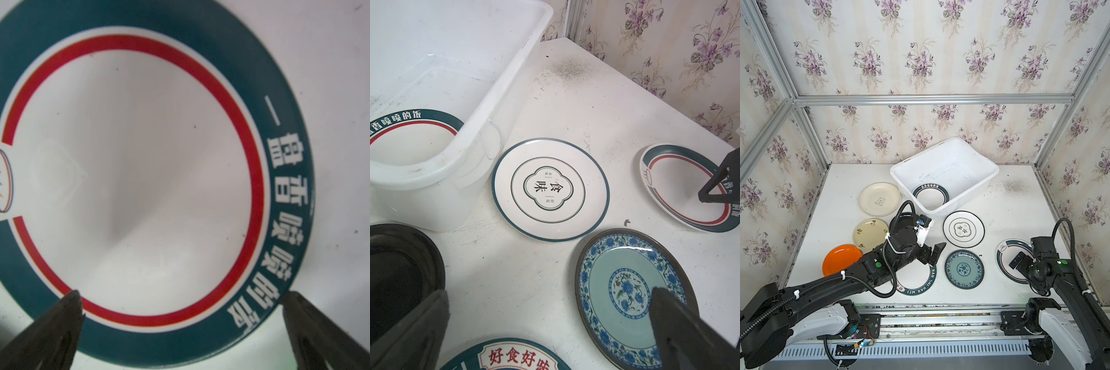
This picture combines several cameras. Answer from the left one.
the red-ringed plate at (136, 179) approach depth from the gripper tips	0.040 meters
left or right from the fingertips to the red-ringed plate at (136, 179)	Left
